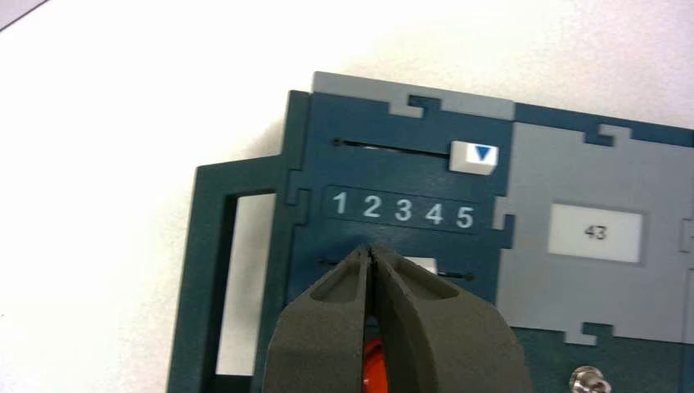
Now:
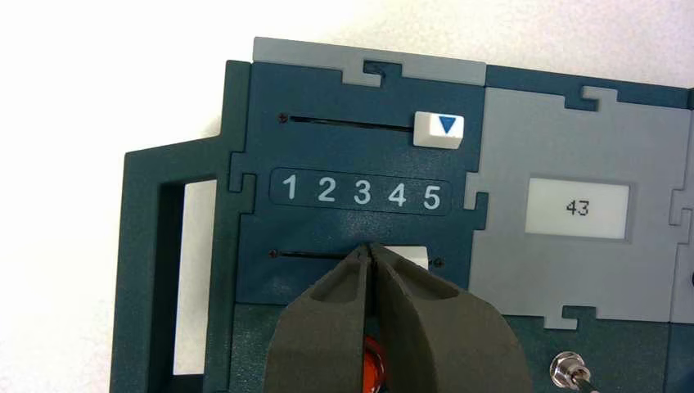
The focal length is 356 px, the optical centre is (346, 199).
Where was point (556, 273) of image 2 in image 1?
[576, 292]
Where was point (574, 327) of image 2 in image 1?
[593, 343]
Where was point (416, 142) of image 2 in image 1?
[452, 168]
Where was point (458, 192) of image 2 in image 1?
[488, 214]
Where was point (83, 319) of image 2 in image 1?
[123, 321]
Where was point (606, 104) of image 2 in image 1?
[620, 140]
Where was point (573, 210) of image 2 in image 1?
[591, 234]
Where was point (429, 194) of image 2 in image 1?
[462, 214]
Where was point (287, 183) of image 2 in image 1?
[337, 199]
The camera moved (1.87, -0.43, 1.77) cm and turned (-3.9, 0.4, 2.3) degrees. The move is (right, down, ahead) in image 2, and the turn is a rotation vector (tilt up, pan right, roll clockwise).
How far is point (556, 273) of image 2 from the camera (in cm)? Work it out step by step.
In image 1: (576, 292)
Lens distortion: small
Without the rotation = (576, 292) rotated by (3.9, -0.4, -2.3) degrees = (572, 257)
Parallax in x = 572 - 556 = 16 px
Pixels from centre = 572 - 346 = 226 px
Depth = (focal length * move right - pixels from centre * move ahead) / parallax = (356 * 1.87 - 226 * 1.77) / 16 = (665.72 - 400.02) / 16 = 265.7 / 16 = 16.6 cm
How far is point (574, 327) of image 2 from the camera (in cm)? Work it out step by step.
In image 1: (593, 343)
Lens distortion: small
Without the rotation = (593, 343) rotated by (3.9, -0.4, -2.3) degrees = (589, 305)
Parallax in y = 305 - 327 = -22 px
Pixels from centre = 305 - 199 = 106 px
Depth = (focal length * move down - pixels from centre * move ahead) / parallax = (356 * (-0.43) - 106 * 1.77) / (-22) = (-153.08 - 187.62) / (-22) = -340.7 / (-22) = 15.5 cm
